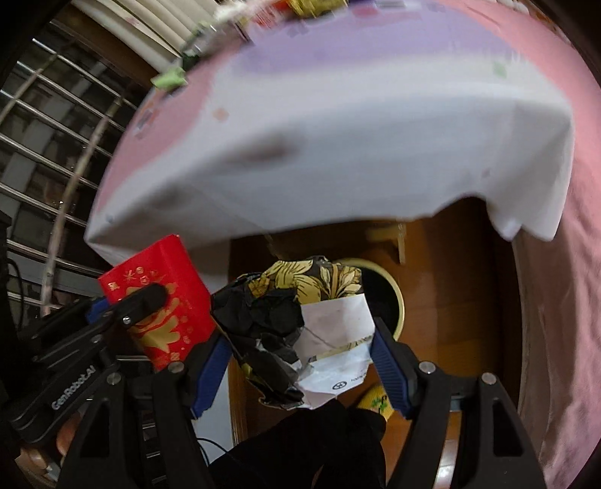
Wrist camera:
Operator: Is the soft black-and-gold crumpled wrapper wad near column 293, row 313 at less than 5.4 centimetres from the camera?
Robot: no
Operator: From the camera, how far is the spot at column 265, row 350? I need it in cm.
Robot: about 9.1 centimetres
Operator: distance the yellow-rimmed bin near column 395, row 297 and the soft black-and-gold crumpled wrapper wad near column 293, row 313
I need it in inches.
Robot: about 16.8 inches
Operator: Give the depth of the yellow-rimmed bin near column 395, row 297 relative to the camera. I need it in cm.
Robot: about 45.9 centimetres
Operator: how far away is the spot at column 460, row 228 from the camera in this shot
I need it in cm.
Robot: about 63.8 centimetres
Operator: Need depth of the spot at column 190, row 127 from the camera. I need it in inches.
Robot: about 7.4 inches
